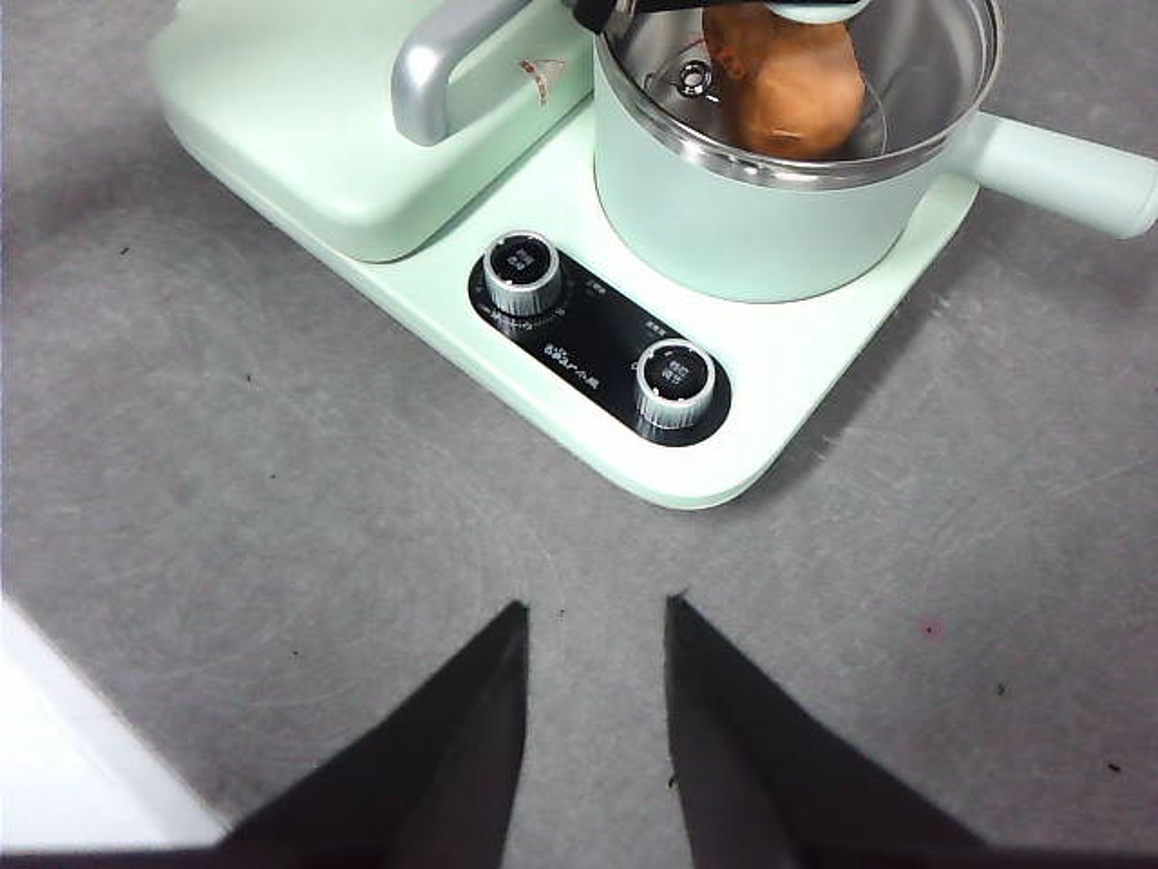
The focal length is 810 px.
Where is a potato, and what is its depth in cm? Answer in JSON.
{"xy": [780, 85], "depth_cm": 32.2}
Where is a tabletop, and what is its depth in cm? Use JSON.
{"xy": [234, 545], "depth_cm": 38.0}
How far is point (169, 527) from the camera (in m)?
0.383
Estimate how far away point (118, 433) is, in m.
0.403
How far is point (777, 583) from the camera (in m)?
0.375
